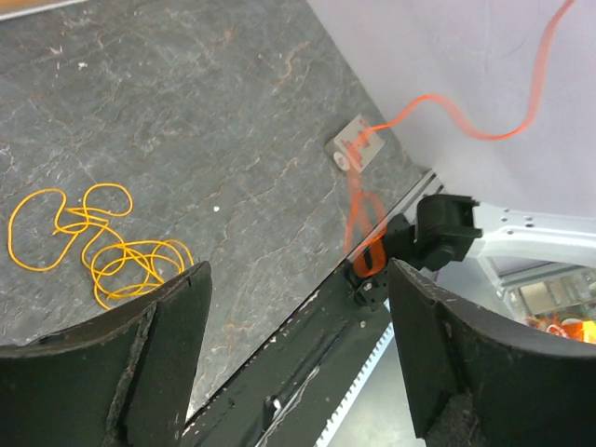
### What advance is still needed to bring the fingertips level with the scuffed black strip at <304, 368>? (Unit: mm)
60 mm

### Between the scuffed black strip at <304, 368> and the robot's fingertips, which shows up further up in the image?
the robot's fingertips

